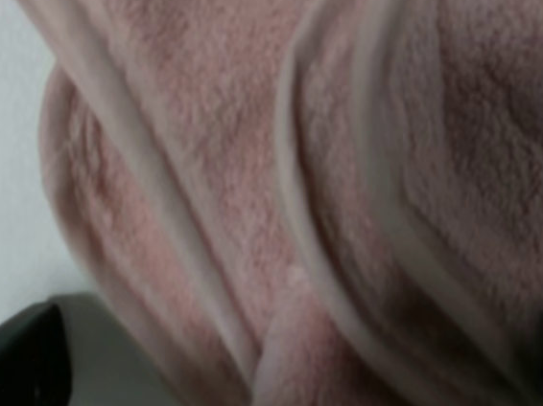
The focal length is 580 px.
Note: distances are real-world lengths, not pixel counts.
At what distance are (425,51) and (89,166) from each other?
0.066 metres

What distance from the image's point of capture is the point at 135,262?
11.5cm

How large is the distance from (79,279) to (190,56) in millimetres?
50

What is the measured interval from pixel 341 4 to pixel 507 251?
5.4cm

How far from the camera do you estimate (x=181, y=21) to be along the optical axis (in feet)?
0.348

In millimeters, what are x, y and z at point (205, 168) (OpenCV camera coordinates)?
(-12, -7, 108)

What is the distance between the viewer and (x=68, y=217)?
0.370ft

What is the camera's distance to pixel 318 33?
0.104 metres

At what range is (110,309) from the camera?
0.118m

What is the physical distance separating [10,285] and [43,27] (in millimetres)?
51

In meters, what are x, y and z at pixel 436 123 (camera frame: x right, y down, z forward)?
(0.030, -0.015, 0.106)

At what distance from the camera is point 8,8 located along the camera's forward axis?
11.2 cm

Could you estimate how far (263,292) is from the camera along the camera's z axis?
110mm

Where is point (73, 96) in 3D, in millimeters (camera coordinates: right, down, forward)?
(-37, -20, 110)

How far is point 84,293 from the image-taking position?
119 mm

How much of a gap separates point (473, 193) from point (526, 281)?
0.019 metres

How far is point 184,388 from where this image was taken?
118 millimetres
